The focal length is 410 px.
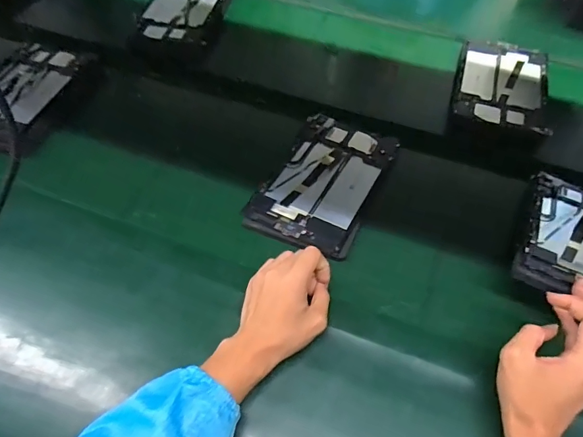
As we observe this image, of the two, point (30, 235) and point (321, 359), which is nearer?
point (321, 359)

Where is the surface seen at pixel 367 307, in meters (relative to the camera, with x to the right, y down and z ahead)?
(0.095, 0.111, 0.504)

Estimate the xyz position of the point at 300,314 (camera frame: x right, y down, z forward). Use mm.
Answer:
(10, 104, 434)

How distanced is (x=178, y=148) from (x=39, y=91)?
0.767 feet

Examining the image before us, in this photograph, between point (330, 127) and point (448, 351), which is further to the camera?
point (330, 127)

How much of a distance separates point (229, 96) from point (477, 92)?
1.439ft

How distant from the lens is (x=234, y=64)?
3.018ft

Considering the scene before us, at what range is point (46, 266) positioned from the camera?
0.614 meters

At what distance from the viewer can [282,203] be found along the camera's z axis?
1.928 ft

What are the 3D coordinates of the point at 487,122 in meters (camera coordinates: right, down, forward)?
(0.323, -0.158, 0.681)

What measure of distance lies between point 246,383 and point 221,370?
3.0cm

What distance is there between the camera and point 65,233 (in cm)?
64.1

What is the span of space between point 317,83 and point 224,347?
2.760 ft

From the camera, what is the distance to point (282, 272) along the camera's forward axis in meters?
0.449

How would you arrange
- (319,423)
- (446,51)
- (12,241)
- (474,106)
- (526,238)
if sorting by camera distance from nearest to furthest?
1. (319,423)
2. (526,238)
3. (12,241)
4. (474,106)
5. (446,51)

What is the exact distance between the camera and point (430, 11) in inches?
49.54

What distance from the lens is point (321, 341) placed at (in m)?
0.465

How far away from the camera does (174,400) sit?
14.50 inches

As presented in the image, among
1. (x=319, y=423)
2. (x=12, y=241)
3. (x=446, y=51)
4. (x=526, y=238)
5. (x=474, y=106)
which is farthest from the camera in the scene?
(x=446, y=51)

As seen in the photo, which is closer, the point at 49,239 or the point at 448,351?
the point at 448,351

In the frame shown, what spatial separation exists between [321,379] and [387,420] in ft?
0.267

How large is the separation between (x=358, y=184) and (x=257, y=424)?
354 mm

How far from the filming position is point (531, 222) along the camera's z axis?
50.7cm
